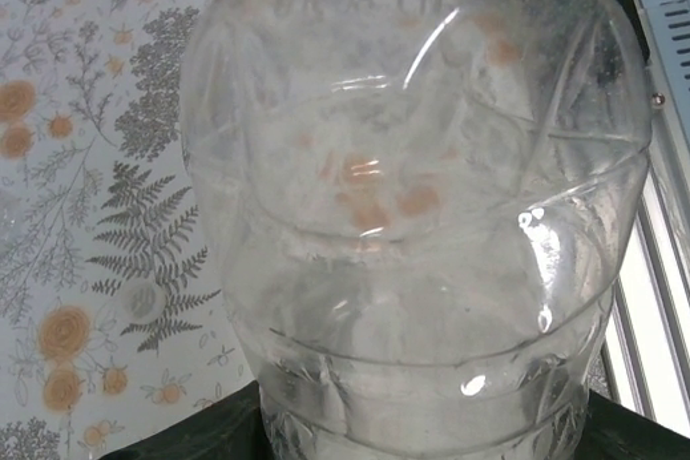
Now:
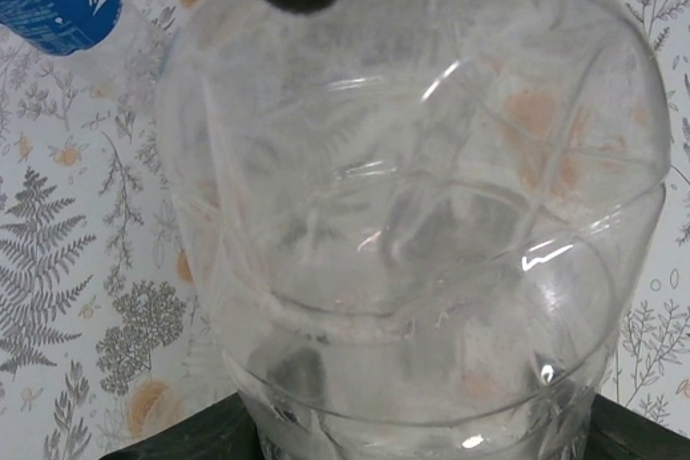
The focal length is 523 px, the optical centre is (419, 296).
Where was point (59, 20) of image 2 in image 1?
out of view
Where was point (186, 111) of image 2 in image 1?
[25, 250]
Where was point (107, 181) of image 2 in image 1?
out of view
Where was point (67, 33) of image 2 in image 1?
out of view
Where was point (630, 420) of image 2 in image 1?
on the gripper
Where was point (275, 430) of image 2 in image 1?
on the gripper
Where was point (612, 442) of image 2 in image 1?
on the gripper
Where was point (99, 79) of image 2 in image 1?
out of view
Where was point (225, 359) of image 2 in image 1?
out of view
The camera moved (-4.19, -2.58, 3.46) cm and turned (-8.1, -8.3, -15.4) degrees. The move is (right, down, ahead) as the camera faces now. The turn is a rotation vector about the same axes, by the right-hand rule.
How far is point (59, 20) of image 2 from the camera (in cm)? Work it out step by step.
Match in image 1: out of view, so can't triangulate
Depth by eye ≈ 29.6 cm
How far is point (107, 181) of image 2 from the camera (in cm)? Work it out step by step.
Match in image 1: out of view, so can't triangulate
Depth by eye ≈ 38.9 cm
